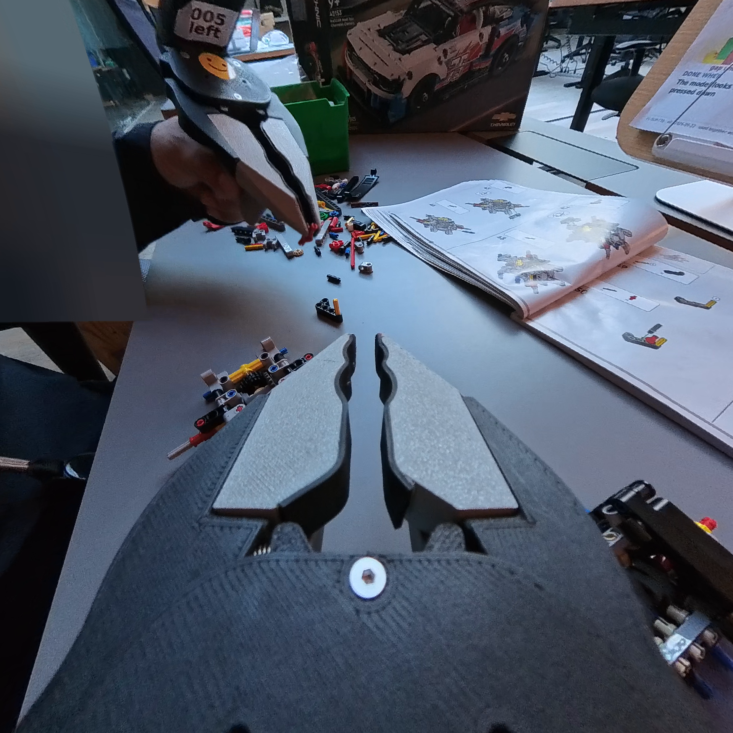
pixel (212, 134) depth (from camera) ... 0.212 m
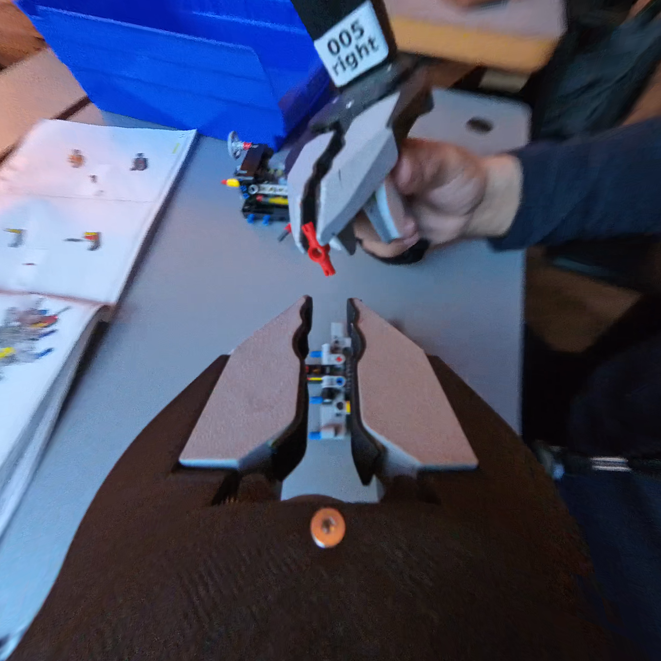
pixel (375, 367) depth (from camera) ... 0.090 m
